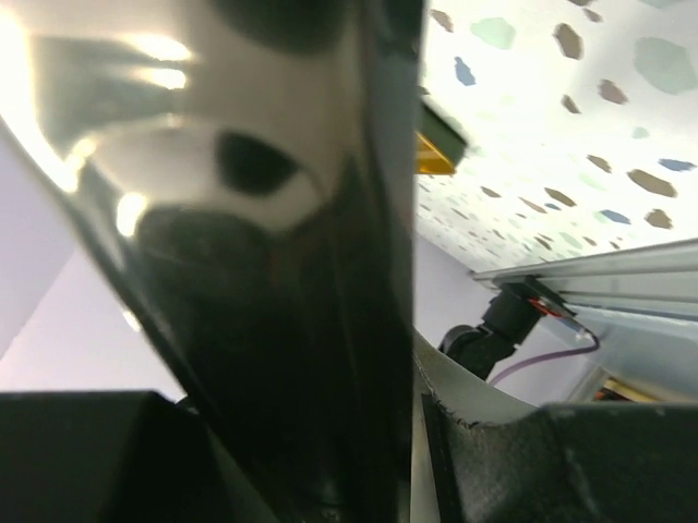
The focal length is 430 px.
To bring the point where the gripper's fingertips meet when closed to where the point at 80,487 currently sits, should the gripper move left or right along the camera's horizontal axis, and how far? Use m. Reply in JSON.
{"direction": "left", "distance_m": 0.018}

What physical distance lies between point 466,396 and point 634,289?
0.899ft

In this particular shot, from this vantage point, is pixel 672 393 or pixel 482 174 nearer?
pixel 482 174

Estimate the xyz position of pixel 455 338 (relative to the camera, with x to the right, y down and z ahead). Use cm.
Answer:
(12.8, 9.2, 56.2)

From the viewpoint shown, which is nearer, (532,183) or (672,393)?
(532,183)

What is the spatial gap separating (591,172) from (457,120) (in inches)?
3.00

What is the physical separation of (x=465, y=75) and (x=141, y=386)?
2.832 ft

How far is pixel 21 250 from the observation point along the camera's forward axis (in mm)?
781

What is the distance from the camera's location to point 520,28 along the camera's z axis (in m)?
0.137

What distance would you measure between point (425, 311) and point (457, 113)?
67.8 cm

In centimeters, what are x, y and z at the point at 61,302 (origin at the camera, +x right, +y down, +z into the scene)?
(-55.2, 6.4, 79.1)

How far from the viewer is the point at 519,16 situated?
13.2 centimetres

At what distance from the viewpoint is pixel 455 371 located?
9.1cm

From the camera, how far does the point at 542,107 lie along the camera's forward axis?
0.169 metres

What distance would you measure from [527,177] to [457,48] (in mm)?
99

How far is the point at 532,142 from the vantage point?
200 mm

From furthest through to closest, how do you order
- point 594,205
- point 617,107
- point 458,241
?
point 458,241 > point 594,205 > point 617,107

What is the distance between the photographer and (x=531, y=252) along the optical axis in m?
0.391

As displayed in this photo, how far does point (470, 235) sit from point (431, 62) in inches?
13.16

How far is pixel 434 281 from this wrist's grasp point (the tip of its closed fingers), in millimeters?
747

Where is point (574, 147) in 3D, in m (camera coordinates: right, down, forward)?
(0.092, -0.051, 0.181)

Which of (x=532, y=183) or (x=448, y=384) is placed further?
(x=532, y=183)

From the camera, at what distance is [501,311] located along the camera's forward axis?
55.6cm

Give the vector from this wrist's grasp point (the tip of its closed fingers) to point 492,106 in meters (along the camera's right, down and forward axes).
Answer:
(0.063, -0.092, 0.045)

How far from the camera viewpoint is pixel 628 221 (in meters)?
0.211

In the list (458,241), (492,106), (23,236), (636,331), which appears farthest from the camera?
(23,236)

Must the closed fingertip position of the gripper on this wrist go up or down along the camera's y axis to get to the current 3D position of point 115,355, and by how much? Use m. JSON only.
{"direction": "down", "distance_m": 0.151}
